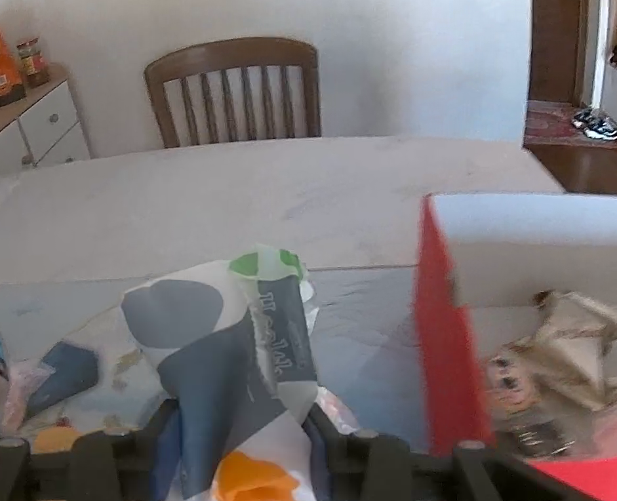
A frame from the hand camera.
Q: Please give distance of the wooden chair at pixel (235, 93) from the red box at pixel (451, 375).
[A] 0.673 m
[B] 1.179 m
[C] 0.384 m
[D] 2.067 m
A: B
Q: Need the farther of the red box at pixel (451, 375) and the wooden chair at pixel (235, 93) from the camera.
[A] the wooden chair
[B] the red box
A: A
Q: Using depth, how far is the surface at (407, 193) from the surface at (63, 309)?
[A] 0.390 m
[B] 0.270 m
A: A
